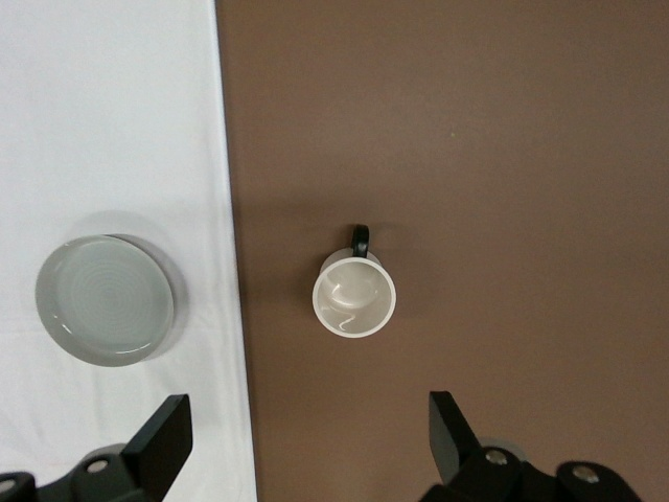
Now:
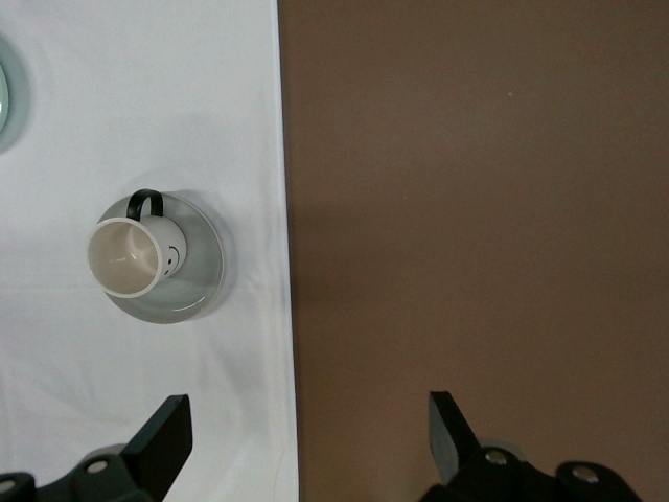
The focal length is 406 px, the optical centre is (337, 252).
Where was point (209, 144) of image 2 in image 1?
[155, 187]
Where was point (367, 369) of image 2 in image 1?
[322, 405]
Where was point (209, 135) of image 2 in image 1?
[155, 177]
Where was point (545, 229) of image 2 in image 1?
[490, 265]
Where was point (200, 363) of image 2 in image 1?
[154, 403]
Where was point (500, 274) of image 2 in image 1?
[448, 309]
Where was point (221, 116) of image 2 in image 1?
[166, 158]
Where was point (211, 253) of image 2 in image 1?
[161, 295]
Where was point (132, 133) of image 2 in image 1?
[75, 176]
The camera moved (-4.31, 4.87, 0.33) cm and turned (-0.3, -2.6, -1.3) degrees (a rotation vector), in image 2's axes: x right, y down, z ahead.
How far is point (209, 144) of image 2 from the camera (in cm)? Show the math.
In image 1: (155, 187)
Lens distortion: small
Without the rotation = (155, 187) rotated by (0.3, 2.6, 1.3) degrees = (178, 182)
Shift in y = 182 - 144 = 38 px
Pixels from centre = 182 - 252 = -70 px
Depth = (focal length * move down - pixels from centre * move ahead) / shift = (406 * 4.87 - (-70) * 0.33) / 38 = (1977.22 - (-23.1)) / 38 = 2000.32 / 38 = 52.6 cm
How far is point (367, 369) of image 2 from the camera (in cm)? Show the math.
In image 1: (322, 405)
Lens distortion: small
Without the rotation = (322, 405) rotated by (0.3, 2.6, 1.3) degrees = (337, 402)
Shift in y = 402 - 369 = 33 px
Pixels from centre = 402 - 252 = 150 px
Depth = (focal length * move down - pixels from centre * move ahead) / shift = (406 * 4.87 - 150 * 0.33) / 33 = (1977.22 - 49.5) / 33 = 1927.72 / 33 = 58.4 cm
